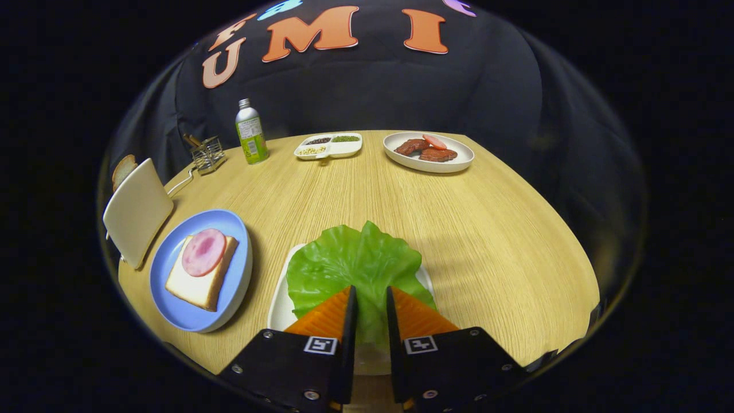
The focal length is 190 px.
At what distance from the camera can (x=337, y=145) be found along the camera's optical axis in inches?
17.00

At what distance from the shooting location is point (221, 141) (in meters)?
0.677

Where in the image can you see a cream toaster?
(137, 211)

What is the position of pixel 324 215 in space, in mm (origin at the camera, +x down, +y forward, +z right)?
(3, 249, -63)

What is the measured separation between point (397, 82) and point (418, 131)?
0.234 meters

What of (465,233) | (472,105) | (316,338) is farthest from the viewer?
(472,105)

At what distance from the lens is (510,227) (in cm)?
21.8

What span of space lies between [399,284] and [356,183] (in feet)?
0.726

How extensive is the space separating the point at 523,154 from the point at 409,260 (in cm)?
87.7

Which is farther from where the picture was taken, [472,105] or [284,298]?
[472,105]

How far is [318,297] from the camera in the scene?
0.437ft

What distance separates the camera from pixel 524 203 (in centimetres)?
26.5

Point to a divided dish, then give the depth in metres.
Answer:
(329,145), 0.424 metres

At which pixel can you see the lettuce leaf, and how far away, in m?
[355, 265], 0.156 m

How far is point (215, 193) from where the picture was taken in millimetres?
311

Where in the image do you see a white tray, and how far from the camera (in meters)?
(278, 306), 0.135 meters

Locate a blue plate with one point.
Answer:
(230,221)

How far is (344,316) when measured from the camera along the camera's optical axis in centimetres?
9.8

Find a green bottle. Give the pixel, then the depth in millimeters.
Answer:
(250, 133), 350 millimeters

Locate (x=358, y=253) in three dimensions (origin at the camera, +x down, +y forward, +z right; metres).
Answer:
(0.040, 0.163, -0.011)

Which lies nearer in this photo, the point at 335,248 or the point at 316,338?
the point at 316,338

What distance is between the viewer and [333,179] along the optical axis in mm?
328

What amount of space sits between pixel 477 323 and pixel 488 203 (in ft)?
0.720
